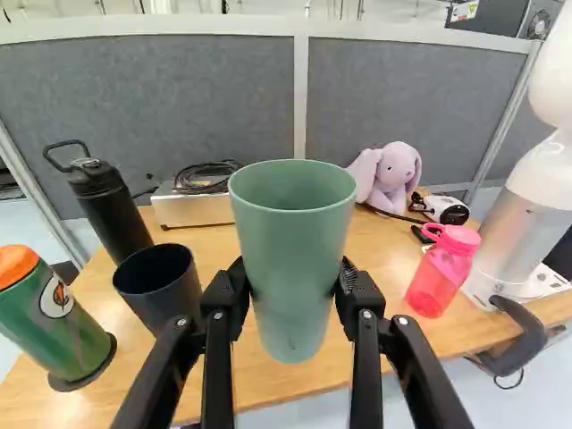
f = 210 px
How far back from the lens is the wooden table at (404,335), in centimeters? 11.0 cm
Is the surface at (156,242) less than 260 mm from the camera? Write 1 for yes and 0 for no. 0
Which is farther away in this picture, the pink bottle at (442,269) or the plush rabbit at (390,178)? the plush rabbit
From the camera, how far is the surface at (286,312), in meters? 0.143 m
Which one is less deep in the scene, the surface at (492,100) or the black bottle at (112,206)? the black bottle at (112,206)
